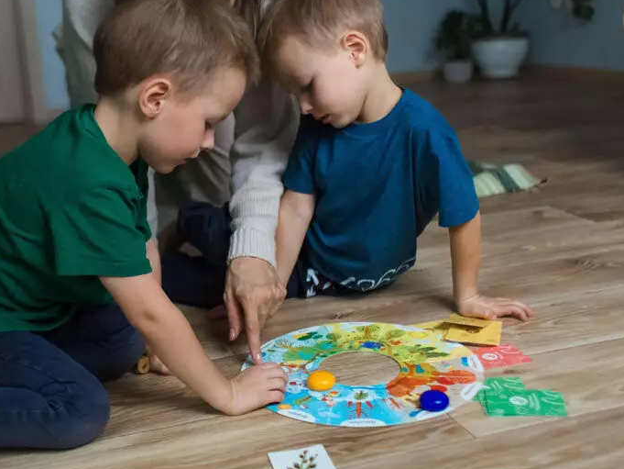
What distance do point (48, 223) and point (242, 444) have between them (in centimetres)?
31

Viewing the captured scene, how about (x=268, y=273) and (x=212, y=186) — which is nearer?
(x=268, y=273)

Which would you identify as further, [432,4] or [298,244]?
[432,4]

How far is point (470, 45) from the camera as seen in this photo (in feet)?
13.6

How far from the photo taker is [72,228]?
34.7 inches

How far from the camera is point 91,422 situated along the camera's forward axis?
0.91m

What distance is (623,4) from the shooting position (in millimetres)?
3483

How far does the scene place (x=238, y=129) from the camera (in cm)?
138

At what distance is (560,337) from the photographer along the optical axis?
1152 mm

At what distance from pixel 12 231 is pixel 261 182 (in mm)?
449

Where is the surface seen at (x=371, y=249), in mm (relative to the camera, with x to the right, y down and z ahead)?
(87, 21, 1270)

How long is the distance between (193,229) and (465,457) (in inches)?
26.8

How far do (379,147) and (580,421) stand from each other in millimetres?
465

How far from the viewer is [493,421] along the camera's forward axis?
3.06 feet

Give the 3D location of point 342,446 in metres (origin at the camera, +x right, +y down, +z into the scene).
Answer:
(0.03, 0.22, 0.90)

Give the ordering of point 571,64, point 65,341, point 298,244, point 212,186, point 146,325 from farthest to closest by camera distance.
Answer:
point 571,64
point 212,186
point 298,244
point 65,341
point 146,325

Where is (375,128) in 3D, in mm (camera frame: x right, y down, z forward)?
(88, -150, 1207)

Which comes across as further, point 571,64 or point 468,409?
point 571,64

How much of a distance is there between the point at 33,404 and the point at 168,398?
0.19 meters

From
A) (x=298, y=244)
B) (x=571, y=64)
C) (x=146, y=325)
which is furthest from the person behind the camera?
(x=571, y=64)

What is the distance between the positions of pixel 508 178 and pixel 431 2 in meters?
2.37

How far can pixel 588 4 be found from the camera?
3.69 meters

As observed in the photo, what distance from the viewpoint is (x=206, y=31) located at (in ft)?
2.98
